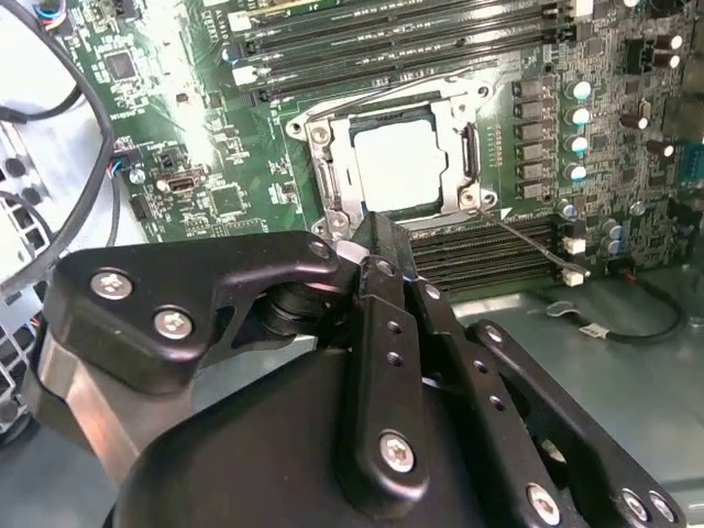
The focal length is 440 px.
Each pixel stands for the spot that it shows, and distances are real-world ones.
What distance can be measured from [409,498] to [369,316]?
0.139 feet

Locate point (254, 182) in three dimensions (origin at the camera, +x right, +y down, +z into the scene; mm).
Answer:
(-51, -42, 233)

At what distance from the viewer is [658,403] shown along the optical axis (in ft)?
0.596

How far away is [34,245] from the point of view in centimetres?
24.5

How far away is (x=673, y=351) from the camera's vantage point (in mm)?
204

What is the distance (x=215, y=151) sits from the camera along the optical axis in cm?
22.5

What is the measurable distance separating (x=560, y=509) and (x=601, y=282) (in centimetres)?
22.8

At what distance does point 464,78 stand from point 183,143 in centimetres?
14.5

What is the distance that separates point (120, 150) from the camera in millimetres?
224

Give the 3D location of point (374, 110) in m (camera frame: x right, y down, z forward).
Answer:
(0.012, -0.074, 0.216)

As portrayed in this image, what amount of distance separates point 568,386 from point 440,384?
0.440 feet

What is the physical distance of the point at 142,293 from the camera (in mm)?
74

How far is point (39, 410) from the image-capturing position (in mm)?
82

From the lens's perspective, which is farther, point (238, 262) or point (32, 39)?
point (32, 39)

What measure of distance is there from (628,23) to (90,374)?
0.827 feet

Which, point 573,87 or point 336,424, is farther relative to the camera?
point 573,87

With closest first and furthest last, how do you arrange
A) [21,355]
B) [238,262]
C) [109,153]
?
[238,262]
[109,153]
[21,355]

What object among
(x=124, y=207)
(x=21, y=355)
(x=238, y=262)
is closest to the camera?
(x=238, y=262)

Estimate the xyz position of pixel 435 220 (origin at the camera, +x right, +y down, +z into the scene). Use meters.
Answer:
(0.047, -0.022, 0.243)

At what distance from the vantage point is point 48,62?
0.217 metres

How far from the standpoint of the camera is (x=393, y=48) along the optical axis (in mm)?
203

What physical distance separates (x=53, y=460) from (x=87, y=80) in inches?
7.35

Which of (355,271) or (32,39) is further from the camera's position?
(32,39)
